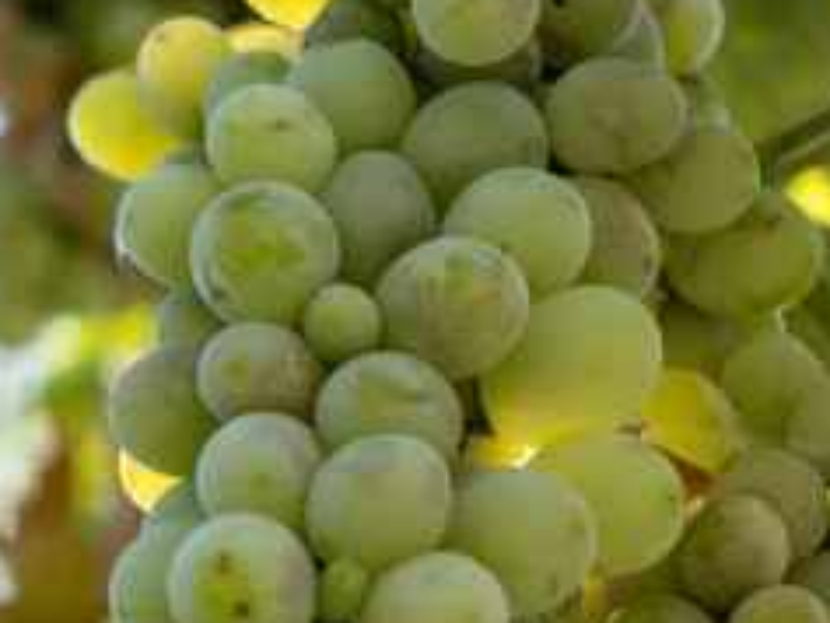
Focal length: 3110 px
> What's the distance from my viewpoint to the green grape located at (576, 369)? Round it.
about 15 inches
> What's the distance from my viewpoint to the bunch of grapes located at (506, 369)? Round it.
about 15 inches
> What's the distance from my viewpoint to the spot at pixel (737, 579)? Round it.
about 16 inches
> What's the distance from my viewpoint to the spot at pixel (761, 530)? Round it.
about 16 inches
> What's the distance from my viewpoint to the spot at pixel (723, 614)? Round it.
about 16 inches
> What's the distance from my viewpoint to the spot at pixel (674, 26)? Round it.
about 17 inches
